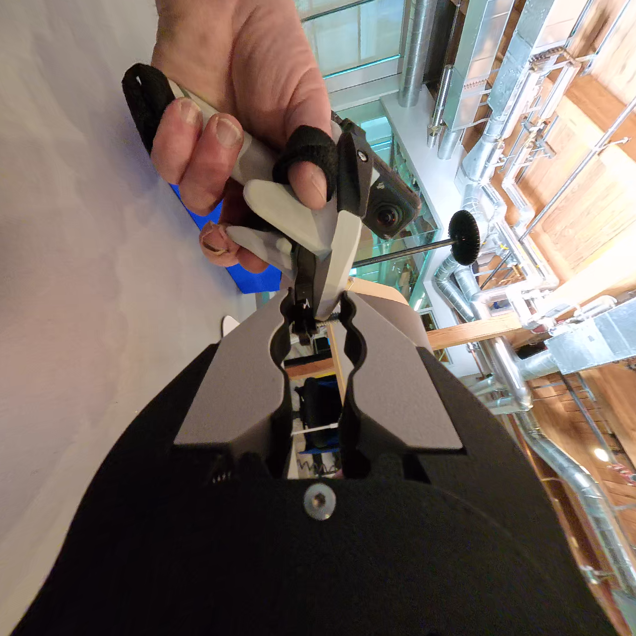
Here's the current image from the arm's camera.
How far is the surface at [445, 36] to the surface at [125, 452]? 5.82 m
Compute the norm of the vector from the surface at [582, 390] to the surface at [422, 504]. 4.41 m
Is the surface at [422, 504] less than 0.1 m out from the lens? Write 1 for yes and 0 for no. 1
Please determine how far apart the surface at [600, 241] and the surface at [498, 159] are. 1.27 m
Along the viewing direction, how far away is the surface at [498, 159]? 2.81 m
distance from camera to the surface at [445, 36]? 3.81 m
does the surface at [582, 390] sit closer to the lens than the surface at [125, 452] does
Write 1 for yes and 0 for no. 0
